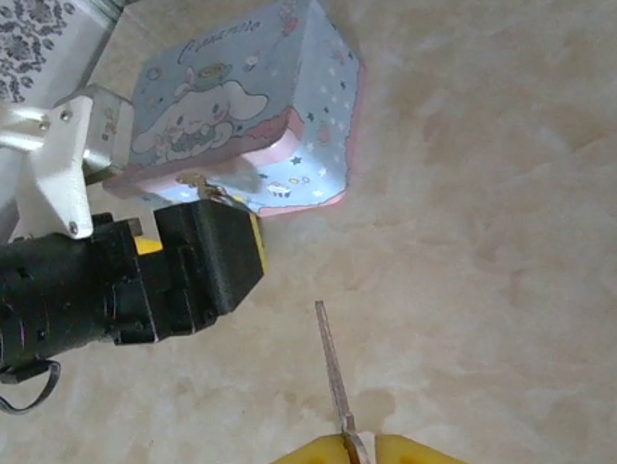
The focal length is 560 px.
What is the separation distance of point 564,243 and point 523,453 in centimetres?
10.6

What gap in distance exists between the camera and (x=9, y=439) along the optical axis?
1.576ft

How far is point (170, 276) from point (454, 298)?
14.9 centimetres

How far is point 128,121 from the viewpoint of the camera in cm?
29.3

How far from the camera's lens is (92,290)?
266mm

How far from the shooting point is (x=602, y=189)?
0.275 meters

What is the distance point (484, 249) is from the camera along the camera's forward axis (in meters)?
0.300

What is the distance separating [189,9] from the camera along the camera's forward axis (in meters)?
0.647

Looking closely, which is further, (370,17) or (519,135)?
(370,17)

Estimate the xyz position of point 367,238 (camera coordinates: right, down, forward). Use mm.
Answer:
(38, 4, 352)

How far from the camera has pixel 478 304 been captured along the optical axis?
288 mm

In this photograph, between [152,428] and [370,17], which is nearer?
[152,428]

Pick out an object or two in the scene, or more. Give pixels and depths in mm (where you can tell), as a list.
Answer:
- thin metal key [335, 366]
- tin [255, 113]: 350 mm

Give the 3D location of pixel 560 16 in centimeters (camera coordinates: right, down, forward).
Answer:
(15.8, -13.6, 34.0)

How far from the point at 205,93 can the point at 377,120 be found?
0.121 metres

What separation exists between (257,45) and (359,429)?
255 millimetres

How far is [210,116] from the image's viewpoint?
37.9cm

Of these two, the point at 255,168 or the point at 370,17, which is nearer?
the point at 255,168
